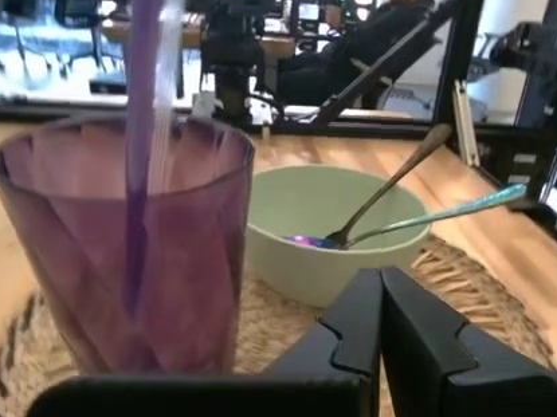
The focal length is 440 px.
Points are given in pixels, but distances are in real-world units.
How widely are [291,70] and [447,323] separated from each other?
2357mm

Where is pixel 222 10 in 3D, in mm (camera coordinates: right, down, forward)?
(-68, -247, 555)

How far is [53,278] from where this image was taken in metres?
0.151

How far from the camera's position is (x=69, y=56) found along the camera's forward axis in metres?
4.156

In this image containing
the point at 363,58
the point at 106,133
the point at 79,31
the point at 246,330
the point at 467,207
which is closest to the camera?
the point at 106,133

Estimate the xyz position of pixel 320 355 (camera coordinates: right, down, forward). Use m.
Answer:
(0.006, 0.021, 0.062)

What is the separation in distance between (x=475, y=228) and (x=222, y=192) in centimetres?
40.4

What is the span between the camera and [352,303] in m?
0.081

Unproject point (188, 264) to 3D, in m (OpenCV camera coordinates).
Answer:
(-0.030, 0.019, 0.152)

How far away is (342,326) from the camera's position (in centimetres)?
7.1

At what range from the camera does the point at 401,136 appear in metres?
0.746

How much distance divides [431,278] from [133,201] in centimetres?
31.4

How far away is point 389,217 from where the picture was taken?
35.3cm

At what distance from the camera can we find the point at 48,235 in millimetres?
142

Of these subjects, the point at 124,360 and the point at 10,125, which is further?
the point at 10,125

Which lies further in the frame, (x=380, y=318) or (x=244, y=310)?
(x=244, y=310)

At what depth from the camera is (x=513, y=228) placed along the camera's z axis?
47.7 centimetres

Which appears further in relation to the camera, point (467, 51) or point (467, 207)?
point (467, 51)

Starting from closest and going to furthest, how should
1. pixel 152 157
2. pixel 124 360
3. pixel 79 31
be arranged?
pixel 152 157 < pixel 124 360 < pixel 79 31

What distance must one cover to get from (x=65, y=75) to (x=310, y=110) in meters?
3.974

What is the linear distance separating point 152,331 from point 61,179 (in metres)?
0.080

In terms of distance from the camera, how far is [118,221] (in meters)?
0.138

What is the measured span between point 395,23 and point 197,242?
215.4cm
